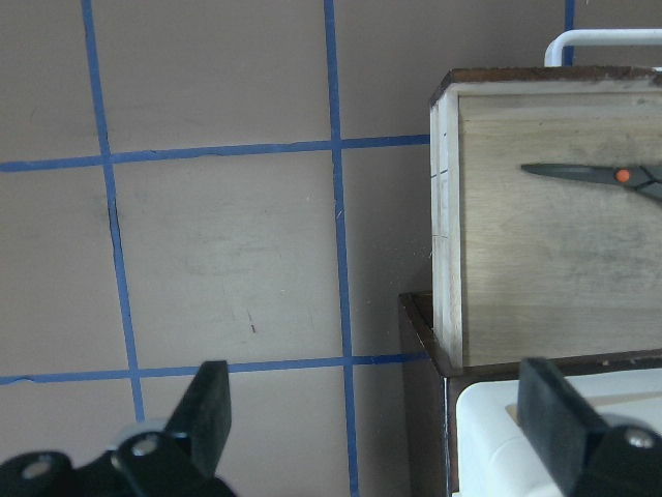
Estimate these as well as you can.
Less than 80 centimeters from the camera: is that where the spot near (x=418, y=342) is? (yes/no) Answer: Yes
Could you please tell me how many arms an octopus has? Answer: Eight arms
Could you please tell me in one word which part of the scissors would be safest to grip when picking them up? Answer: Handles
the depth at the surface at (x=621, y=457)? Answer: About 9.1 centimeters
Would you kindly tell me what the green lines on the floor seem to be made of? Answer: They're blue, and look like tape.
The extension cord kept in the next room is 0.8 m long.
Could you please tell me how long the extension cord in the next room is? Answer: The extension cord is 0.8 m long.
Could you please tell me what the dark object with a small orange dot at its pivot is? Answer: A pair of scissors
Need depth of the surface at (x=593, y=174) from the camera. Answer: About 39.1 centimeters
Depth comparison between the surface at (x=554, y=456) and the surface at (x=108, y=104): which is farther? Answer: The surface at (x=108, y=104)
